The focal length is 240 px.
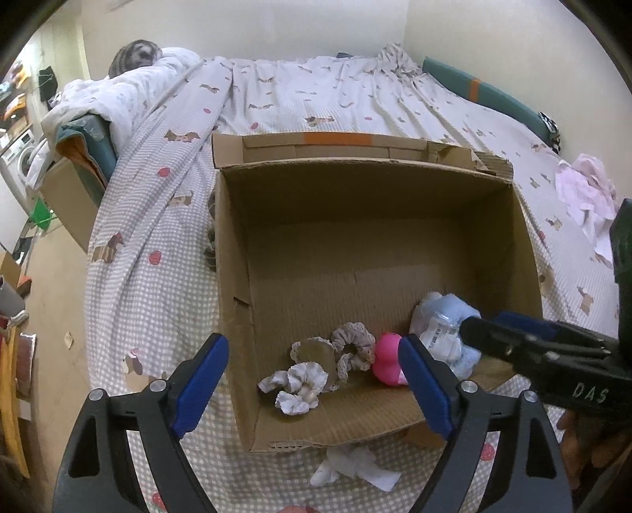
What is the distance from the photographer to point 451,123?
57.6cm

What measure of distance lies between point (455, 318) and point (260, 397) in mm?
186

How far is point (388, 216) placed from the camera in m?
0.259

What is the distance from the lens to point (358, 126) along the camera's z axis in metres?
0.515

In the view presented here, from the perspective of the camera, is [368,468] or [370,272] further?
[370,272]

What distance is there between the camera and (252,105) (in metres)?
0.586

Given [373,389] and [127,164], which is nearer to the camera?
[373,389]

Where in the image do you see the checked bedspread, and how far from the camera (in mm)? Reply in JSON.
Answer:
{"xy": [151, 237], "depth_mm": 295}

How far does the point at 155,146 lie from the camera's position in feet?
1.174

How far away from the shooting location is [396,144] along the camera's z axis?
322 millimetres

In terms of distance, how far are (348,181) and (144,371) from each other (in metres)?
0.270

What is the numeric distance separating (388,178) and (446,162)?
19.3 centimetres

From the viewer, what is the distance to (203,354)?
91 mm

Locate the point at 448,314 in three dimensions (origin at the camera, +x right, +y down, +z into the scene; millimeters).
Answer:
(121, 41, 190)

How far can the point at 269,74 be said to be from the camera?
719 millimetres

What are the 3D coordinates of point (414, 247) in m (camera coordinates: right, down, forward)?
(0.116, -0.024, 0.261)

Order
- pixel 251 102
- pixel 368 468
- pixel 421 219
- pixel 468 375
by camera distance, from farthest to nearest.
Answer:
1. pixel 251 102
2. pixel 421 219
3. pixel 468 375
4. pixel 368 468

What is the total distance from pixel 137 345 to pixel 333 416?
0.220 meters
